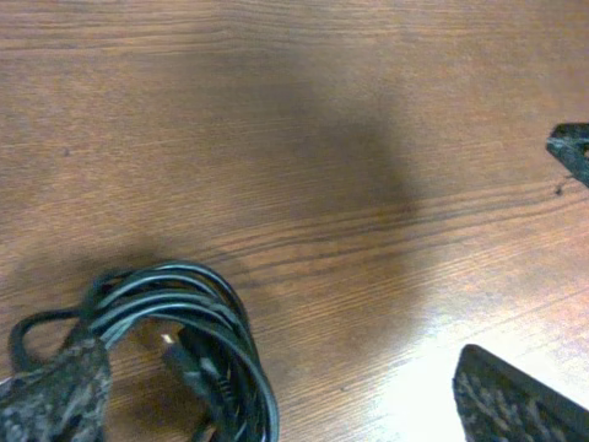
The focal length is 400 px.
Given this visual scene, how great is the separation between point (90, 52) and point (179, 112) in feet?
0.21

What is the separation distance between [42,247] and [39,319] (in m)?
0.04

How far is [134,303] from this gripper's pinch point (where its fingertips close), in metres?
0.11

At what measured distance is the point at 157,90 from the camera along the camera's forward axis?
252 millimetres

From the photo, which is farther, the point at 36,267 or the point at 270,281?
the point at 270,281

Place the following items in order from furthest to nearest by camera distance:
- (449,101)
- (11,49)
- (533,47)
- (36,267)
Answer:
(533,47) → (449,101) → (11,49) → (36,267)

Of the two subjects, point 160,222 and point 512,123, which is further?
point 512,123

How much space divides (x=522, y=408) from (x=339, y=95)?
263mm

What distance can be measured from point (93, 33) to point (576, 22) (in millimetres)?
489

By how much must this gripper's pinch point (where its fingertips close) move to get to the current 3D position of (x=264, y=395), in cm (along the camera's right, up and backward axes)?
(-1.3, -5.0, -9.6)

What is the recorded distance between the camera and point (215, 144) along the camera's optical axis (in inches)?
10.09

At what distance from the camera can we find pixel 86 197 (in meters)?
0.22

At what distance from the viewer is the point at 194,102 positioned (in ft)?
0.85

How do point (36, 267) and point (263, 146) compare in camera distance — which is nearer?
point (36, 267)

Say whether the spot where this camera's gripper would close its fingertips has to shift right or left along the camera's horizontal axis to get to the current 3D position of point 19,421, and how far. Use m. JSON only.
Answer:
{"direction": "left", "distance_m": 0.042}

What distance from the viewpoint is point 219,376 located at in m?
0.19

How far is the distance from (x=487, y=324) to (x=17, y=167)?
0.32 metres

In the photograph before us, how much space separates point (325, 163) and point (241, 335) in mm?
134

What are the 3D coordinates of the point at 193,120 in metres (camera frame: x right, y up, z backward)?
(-0.065, 0.064, -0.255)

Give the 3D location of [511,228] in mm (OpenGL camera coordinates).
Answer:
(178, -7, -327)

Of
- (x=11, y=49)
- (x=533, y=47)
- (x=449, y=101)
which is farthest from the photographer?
(x=533, y=47)

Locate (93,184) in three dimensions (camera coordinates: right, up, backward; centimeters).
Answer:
(-11.4, 2.1, -22.5)

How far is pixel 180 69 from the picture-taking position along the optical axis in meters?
0.26

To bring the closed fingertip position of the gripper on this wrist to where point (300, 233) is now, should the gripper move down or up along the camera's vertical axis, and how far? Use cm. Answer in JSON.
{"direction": "up", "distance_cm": 2.6}

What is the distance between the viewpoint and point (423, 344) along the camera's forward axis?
0.27 m

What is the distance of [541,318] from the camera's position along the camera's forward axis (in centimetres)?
31.5

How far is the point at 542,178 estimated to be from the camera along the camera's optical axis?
35.6 cm
